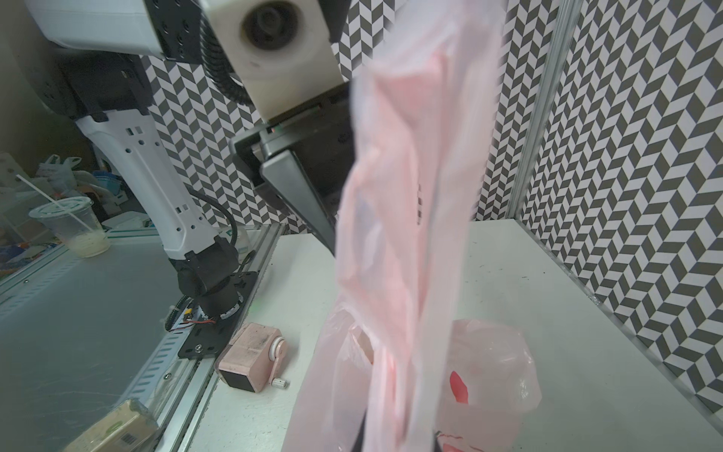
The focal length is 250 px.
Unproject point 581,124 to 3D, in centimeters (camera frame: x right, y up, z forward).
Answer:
(43.3, 22.6, 55.1)

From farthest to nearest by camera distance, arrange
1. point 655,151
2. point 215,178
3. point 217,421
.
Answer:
point 215,178 > point 655,151 > point 217,421

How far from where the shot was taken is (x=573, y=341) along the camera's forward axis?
458 millimetres

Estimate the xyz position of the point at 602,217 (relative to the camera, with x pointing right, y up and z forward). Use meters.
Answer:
(0.443, 0.034, 0.508)

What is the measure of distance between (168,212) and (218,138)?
356 millimetres

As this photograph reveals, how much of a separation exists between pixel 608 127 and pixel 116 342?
3.262ft

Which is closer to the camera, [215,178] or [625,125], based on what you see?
[625,125]

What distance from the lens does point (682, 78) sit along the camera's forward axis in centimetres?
37.3

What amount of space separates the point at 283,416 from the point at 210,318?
0.24 metres

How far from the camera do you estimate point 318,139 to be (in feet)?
0.46

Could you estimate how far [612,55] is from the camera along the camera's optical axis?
477mm

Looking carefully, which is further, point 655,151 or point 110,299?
point 110,299

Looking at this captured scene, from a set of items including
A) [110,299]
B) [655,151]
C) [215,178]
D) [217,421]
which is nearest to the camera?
[217,421]

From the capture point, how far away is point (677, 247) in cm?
38.7

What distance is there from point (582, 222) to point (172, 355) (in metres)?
0.84

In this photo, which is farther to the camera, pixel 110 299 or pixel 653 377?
pixel 110 299

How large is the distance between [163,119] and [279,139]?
27.19 inches

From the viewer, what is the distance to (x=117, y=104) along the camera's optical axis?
0.955ft

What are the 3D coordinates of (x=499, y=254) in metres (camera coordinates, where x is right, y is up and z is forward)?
(0.308, -0.049, 0.665)

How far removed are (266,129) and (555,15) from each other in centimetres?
71.9

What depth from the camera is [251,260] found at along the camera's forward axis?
629mm

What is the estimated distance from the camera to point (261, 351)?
37.5cm

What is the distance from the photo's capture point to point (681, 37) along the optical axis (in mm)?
373
